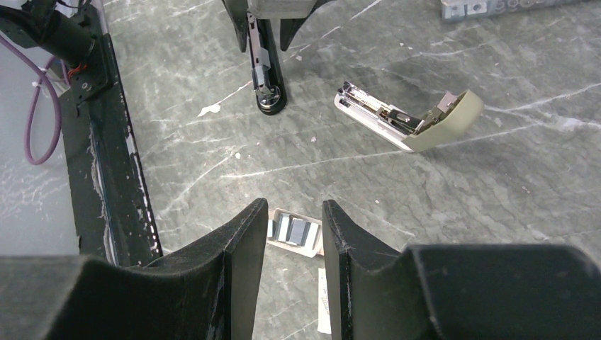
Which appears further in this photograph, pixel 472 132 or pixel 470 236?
pixel 472 132

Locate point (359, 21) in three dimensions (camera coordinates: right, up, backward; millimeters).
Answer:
(65, 177, -369)

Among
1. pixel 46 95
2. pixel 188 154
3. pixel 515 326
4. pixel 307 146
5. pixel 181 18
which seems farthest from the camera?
pixel 46 95

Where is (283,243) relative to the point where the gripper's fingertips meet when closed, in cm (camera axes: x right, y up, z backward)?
(-1.7, -5.8, -16.6)

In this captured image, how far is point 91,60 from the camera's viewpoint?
1.629 ft

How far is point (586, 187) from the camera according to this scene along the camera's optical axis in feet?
0.835

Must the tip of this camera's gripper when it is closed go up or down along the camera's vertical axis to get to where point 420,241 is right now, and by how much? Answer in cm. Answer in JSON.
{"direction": "down", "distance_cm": 4.9}

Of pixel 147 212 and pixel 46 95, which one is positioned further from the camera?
pixel 46 95

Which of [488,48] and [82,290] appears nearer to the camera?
[82,290]

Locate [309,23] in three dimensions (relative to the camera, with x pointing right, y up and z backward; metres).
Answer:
(0.004, 0.185, -0.391)

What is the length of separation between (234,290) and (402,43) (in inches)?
13.28

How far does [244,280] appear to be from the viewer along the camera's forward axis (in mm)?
96

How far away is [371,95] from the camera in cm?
33.8

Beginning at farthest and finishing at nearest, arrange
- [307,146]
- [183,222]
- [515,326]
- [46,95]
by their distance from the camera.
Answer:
[46,95]
[183,222]
[307,146]
[515,326]

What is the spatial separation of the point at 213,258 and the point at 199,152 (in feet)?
1.100

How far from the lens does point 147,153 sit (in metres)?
0.418

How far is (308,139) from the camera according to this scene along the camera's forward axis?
1.139ft

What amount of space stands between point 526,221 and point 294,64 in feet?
0.963

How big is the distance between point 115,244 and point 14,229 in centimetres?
20.5

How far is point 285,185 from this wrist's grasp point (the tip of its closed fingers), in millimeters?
192

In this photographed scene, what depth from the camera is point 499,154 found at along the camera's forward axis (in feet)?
0.925

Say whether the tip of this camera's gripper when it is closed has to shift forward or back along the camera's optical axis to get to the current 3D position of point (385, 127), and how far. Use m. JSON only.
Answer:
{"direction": "forward", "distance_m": 0.150}

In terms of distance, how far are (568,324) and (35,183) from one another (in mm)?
623

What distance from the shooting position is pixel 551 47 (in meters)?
0.293

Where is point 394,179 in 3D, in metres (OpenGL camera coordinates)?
(0.088, -0.011, -0.306)

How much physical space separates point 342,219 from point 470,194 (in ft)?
0.712

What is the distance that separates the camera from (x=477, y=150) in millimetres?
289
